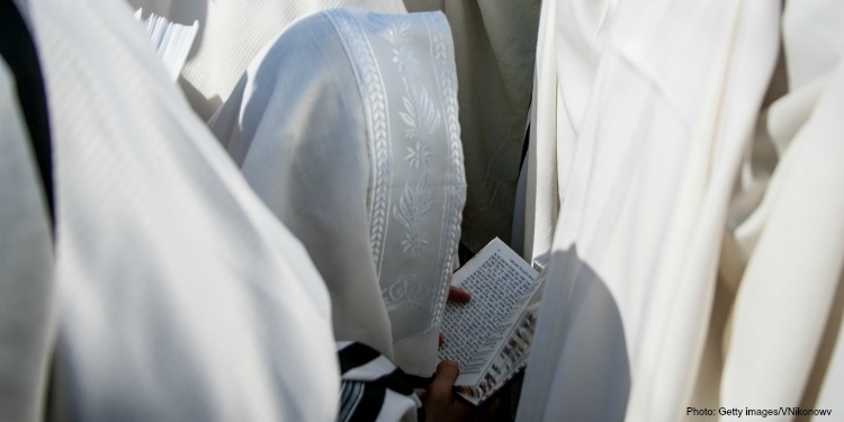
**Give me the difference in range between the point at (377, 158) and the point at (57, 50), the first being farther. (Unit: cm) Tell me briefly.**
Close to 25.7cm.

**Give me the difference in range between the open book at (491, 321) and the point at (63, 81), the first being farther. (Unit: cm) Tell me briefly.**
Close to 49.4cm.

**Please tell me the depth of the point at (663, 197) as seen from the camera. (Unit: cm) Tell me briefly.**
Somewhere near 80.7cm.

**I'd like to know the distance between the open book at (491, 321) and the point at (57, 50). (Unit: cm) Tell me briefly.**
Around 61.8cm, point to point.

**I want to know how far the point at (377, 158) is from the point at (663, 197). (Unit: cm) Tell me briefly.**
Somewhere around 24.6cm.

